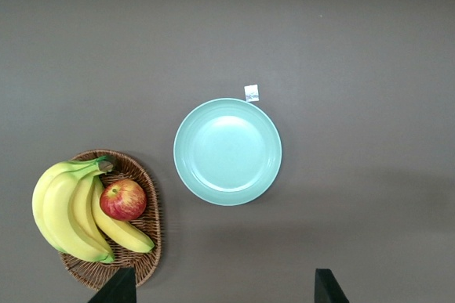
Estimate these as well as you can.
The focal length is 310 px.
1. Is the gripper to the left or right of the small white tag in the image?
left
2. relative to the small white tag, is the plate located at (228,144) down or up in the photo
down
